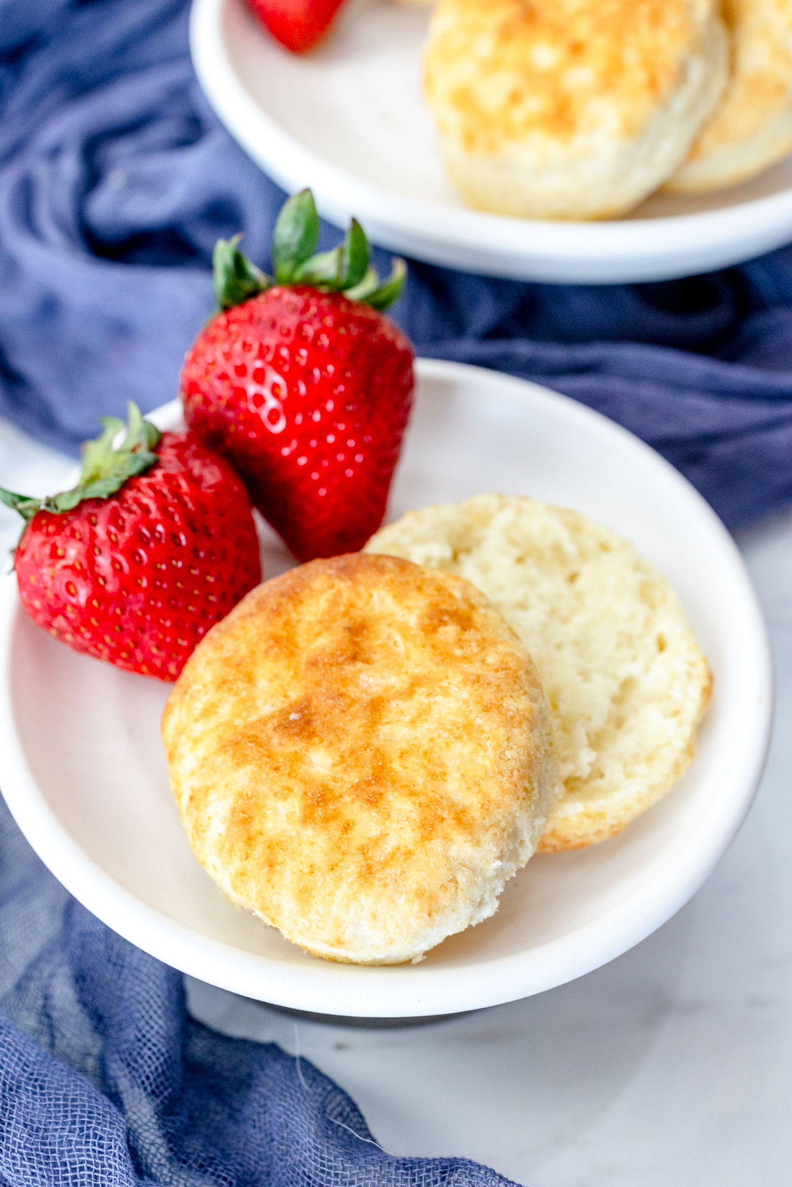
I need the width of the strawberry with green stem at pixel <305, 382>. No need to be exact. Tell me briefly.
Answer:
About 0.04m across.
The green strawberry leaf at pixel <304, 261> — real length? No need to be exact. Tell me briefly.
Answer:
Estimated 0.03m.
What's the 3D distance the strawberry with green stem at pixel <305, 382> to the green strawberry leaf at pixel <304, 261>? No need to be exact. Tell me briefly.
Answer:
Approximately 0.02m.
